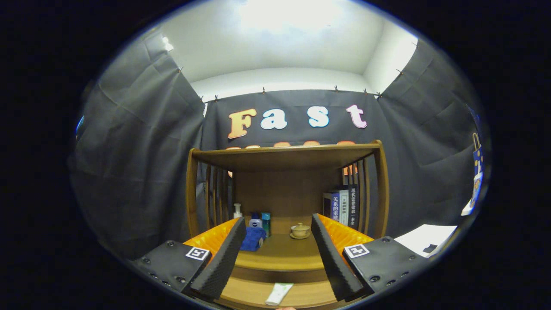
- farther object (the spot at 175,162 | the lidded cup near 300,230): The spot at 175,162.
- the spot at 227,118 distance from viewpoint: 1.352 meters.
- the spot at 379,147 depth estimate: 0.350 meters.
- depth to the spot at 189,205: 0.372 meters.
- real distance the blue cloth near 253,238 to the lidded cup near 300,230: 0.233 meters.
- the spot at 298,96 distance to camera: 1.343 meters.
